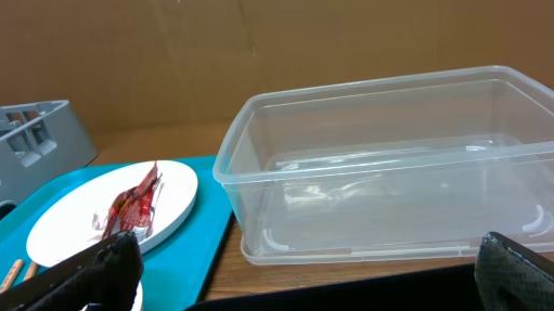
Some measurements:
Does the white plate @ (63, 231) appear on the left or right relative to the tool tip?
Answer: left
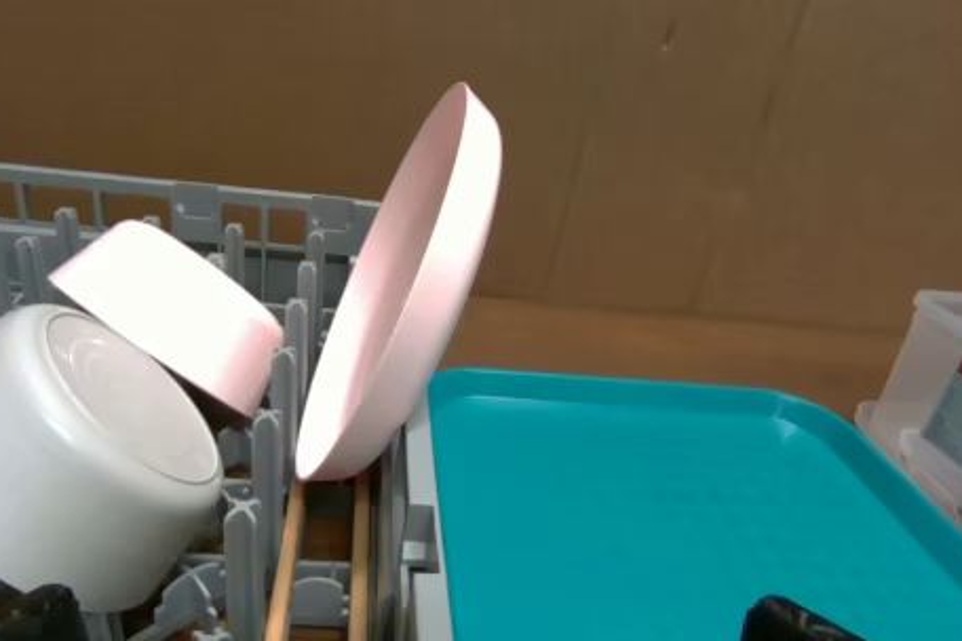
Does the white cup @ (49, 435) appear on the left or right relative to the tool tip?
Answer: left
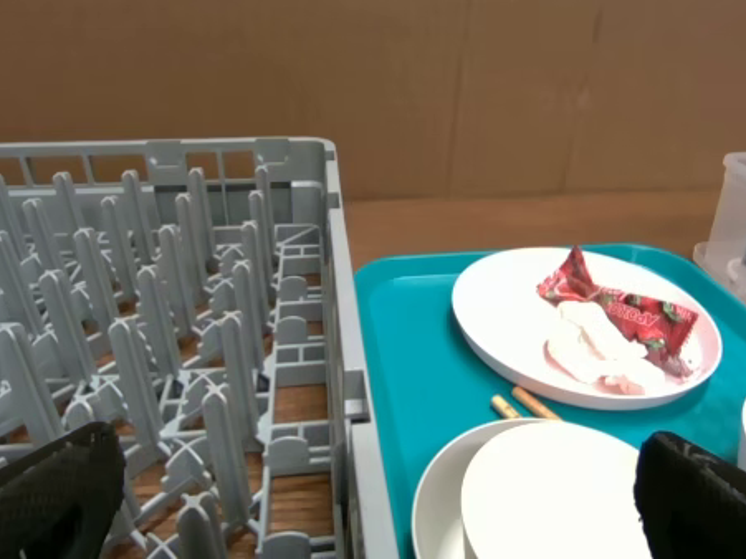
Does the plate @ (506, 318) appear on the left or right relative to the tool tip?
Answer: right
